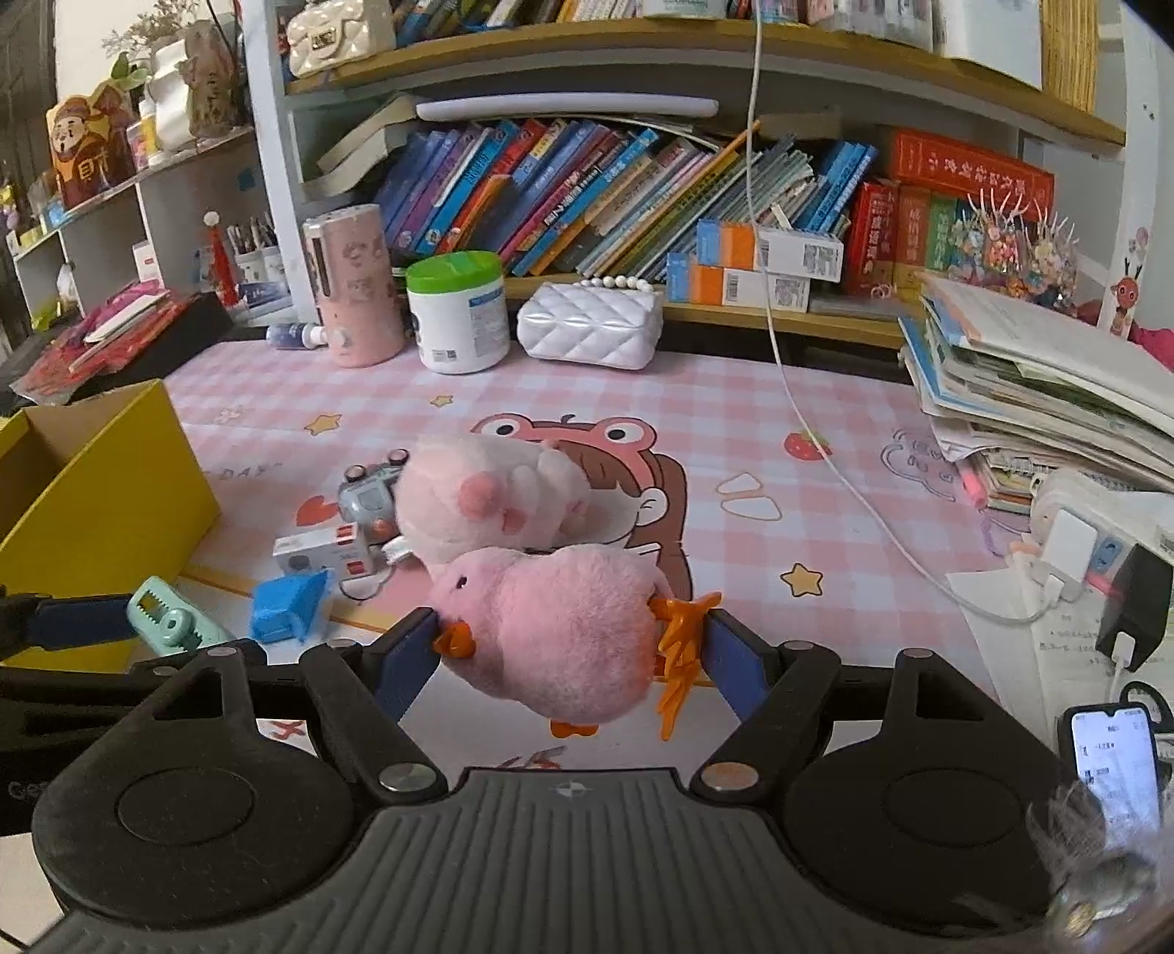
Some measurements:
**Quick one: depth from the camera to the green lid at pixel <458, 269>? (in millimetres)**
Around 456 millimetres.

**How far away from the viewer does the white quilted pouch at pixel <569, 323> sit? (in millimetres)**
Around 462 millimetres.

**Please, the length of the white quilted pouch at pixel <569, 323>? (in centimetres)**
Around 12.7 centimetres.

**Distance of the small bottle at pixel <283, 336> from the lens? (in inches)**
Around 23.2 inches.

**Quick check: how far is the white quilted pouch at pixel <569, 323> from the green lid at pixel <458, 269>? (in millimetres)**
Around 111 millimetres.

